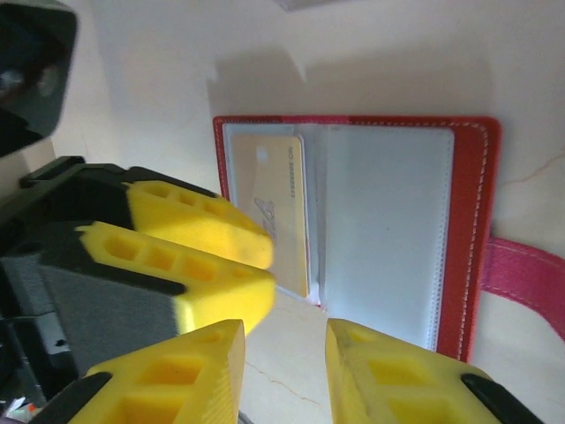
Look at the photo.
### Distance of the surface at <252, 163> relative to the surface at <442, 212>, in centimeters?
10.0 centimeters

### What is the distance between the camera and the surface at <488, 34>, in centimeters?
10.5 centimeters

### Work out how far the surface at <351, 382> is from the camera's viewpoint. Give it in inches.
2.5 inches

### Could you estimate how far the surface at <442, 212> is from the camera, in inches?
5.0 inches

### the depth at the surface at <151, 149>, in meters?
0.306 meters

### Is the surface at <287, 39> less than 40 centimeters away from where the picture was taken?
yes

